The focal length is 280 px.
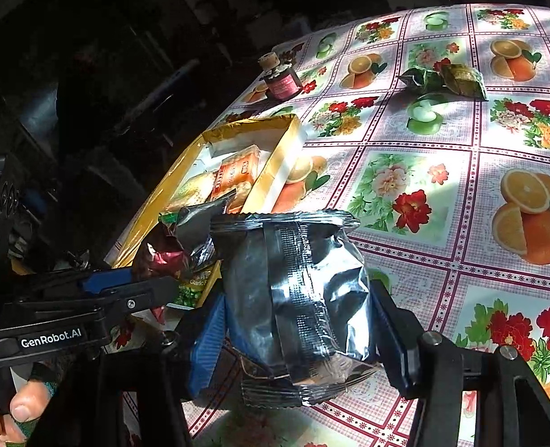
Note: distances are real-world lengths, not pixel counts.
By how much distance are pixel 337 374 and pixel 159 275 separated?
126mm

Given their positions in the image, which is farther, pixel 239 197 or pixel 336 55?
pixel 336 55

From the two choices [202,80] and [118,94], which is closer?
[202,80]

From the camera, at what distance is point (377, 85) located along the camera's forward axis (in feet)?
1.14

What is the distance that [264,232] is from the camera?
11.7cm

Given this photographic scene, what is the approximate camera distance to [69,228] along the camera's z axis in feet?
7.39

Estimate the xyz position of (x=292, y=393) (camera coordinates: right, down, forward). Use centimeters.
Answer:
(0.6, 6.9, 9.6)

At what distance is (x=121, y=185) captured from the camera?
2461 mm

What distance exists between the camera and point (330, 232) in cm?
11.6

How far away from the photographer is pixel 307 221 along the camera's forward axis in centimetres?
11.9

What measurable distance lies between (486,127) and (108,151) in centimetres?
295.5

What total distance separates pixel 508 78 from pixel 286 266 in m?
0.35

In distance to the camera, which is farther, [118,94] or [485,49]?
[118,94]

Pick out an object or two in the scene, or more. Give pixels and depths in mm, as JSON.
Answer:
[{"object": "silver packet", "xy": [298, 290], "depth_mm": 101}]

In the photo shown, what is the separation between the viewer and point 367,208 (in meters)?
0.23

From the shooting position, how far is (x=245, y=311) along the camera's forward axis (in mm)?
101

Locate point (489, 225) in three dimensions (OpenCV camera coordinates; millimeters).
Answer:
(157, 4, 158)

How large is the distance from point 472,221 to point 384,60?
1.047ft
